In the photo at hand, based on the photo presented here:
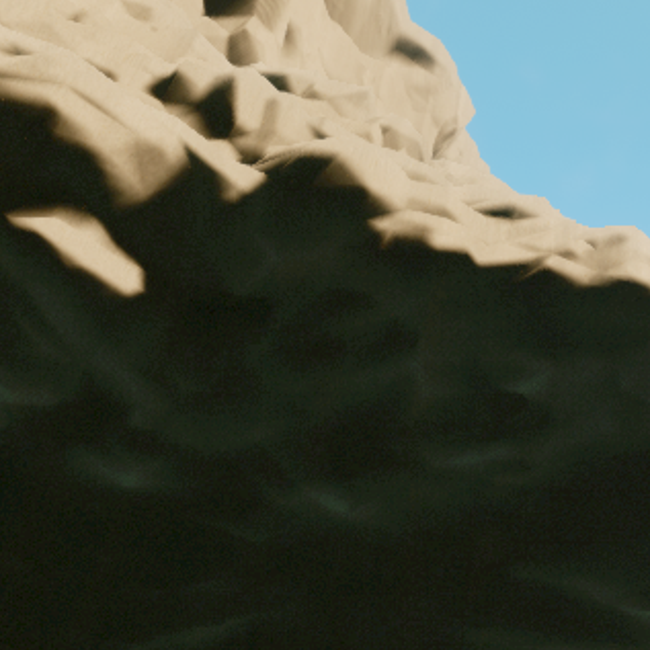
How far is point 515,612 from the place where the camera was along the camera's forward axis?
1000 centimetres

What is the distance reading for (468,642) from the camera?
10.7m

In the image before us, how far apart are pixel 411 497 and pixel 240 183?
215 inches

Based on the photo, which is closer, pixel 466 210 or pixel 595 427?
pixel 466 210

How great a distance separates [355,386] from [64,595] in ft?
14.7

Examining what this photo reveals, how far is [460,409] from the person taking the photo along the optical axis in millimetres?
8851

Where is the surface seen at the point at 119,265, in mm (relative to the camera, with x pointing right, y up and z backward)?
(-2037, 609, -7077)

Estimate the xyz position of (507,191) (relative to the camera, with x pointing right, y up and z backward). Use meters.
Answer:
(5.11, 3.68, -17.56)

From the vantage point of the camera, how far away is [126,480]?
971 cm

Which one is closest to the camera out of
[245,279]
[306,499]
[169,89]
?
[245,279]

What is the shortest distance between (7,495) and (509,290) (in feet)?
21.7

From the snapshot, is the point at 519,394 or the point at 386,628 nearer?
the point at 519,394

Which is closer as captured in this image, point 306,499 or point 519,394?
point 519,394

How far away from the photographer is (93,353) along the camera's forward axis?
7.84 meters

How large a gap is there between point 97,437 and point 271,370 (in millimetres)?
2234

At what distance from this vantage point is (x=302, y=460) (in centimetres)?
940

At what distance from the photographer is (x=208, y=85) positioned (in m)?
8.94

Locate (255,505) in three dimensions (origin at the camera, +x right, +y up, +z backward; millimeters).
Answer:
(-930, -2595, -9655)

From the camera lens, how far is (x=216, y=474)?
938 cm

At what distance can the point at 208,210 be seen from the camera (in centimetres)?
740

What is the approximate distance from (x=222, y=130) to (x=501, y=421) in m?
5.36

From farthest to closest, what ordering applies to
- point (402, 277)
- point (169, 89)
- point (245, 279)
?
1. point (169, 89)
2. point (245, 279)
3. point (402, 277)

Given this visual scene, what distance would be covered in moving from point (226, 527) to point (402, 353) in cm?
390
